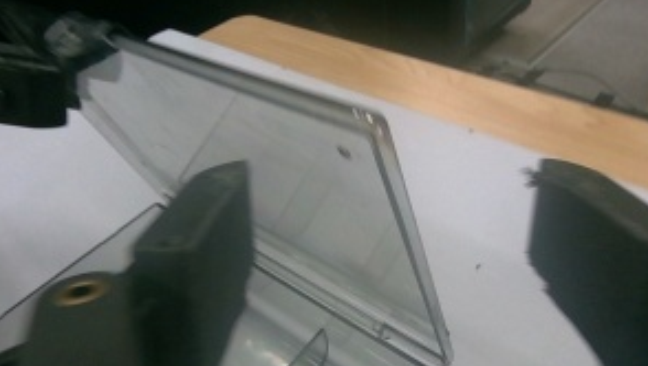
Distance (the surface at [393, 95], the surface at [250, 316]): 25 cm.
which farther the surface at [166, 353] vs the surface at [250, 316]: The surface at [250, 316].
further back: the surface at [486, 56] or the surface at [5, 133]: The surface at [486, 56].
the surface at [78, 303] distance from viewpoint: 7 cm.
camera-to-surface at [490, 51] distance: 173 cm.
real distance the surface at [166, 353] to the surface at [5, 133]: 46 cm.
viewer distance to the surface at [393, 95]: 43 cm.
